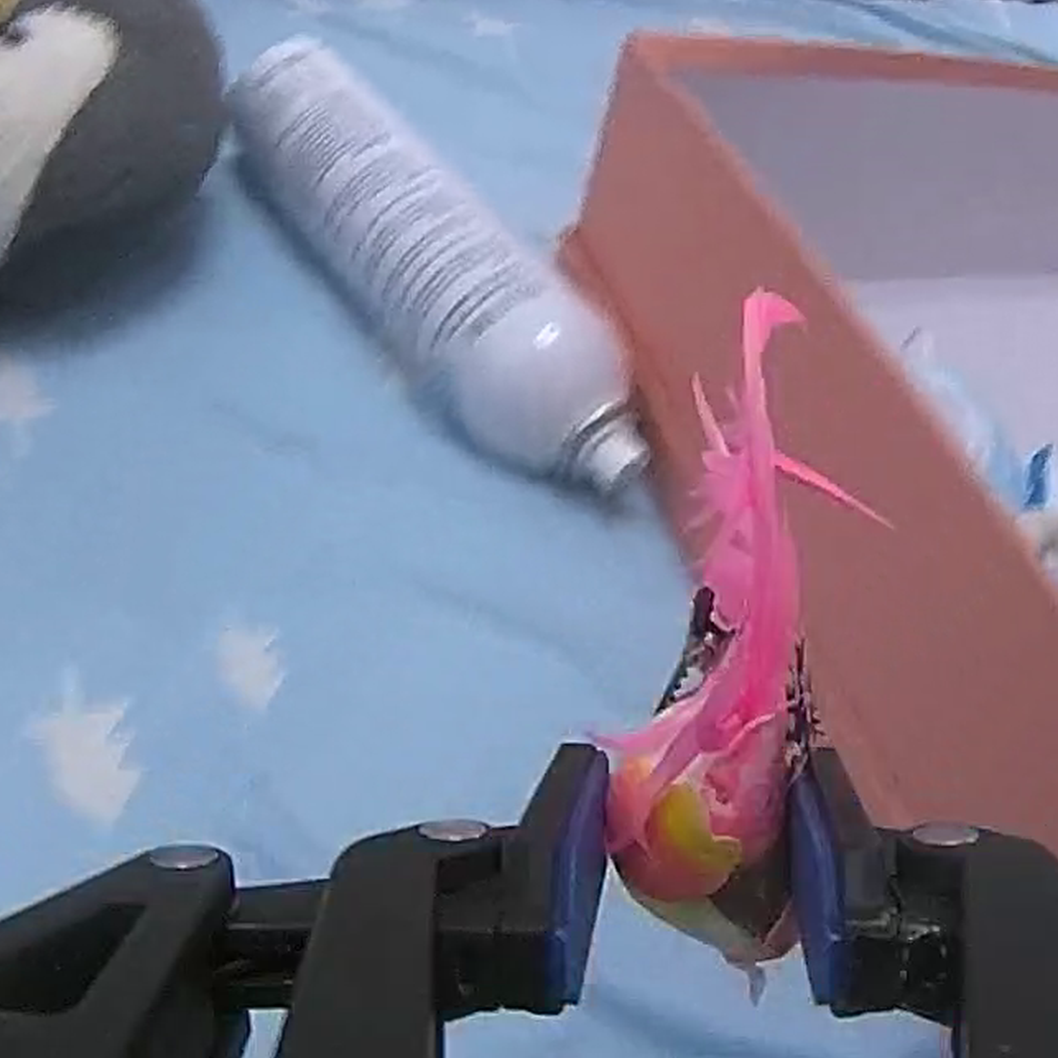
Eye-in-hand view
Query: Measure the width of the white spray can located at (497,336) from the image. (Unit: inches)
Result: The physical width of the white spray can located at (497,336) comes out to 2.2in.
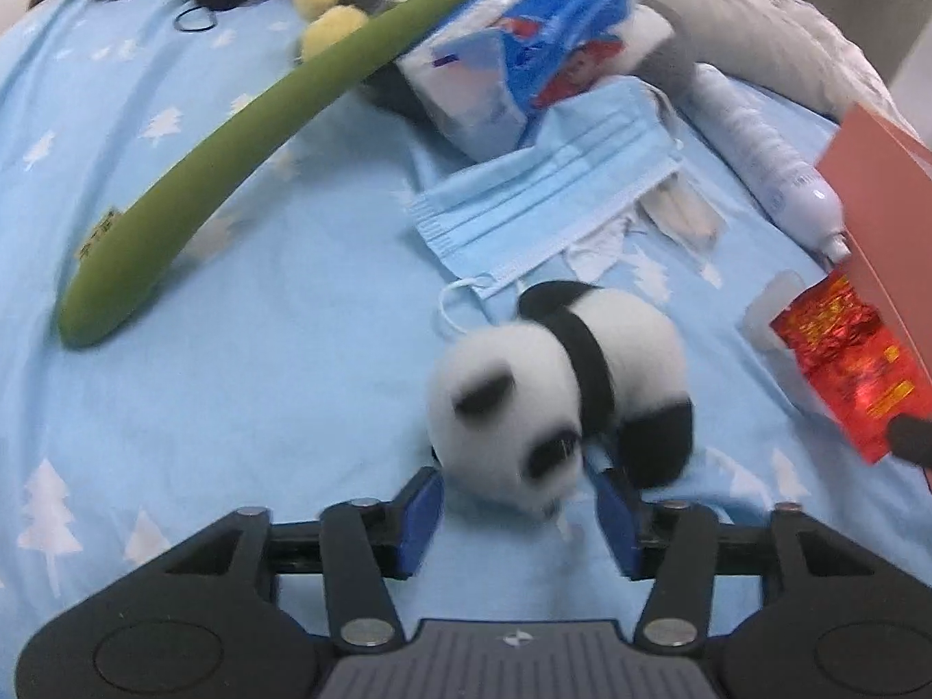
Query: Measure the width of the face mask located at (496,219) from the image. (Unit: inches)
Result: The physical width of the face mask located at (496,219) comes out to 2.3in.
